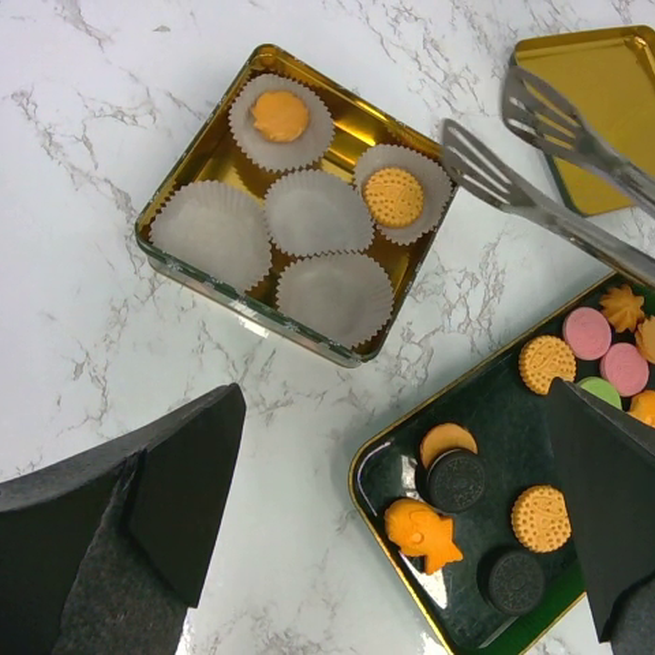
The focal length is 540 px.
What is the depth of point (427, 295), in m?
0.423
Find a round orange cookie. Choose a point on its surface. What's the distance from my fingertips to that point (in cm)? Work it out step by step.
Where the fingertips would meet: pixel (393, 395), depth ≈ 14.9 cm
Round orange cookie: pixel (541, 519), depth ≈ 39.6 cm
Forward = object depth - fingertip depth = 39.6 - 14.9 = 24.7 cm
Right of the fingertips ≈ 10.7 cm
Down from the fingertips ≈ 12.3 cm
Total distance = √(forward² + right² + down²) = √(24.7² + 10.7² + 12.3²) = 29.6 cm
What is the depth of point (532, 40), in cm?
48.8
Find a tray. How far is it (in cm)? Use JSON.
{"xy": [489, 401], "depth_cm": 41.6}
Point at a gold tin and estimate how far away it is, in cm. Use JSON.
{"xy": [213, 156], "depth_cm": 37.8}
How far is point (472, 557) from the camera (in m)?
0.388
